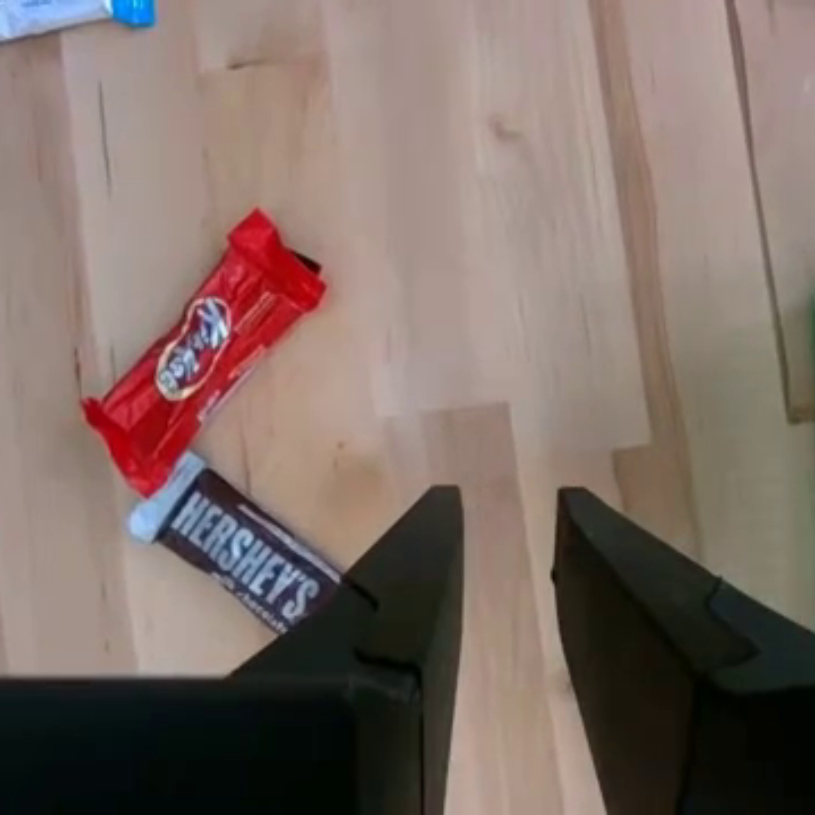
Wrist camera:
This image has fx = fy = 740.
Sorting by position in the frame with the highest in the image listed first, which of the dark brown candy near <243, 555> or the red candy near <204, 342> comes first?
The red candy
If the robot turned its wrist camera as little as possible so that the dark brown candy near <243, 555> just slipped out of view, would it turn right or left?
Right
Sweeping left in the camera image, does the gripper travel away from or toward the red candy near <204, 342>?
Toward
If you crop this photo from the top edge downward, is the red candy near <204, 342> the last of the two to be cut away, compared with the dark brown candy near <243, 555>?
No
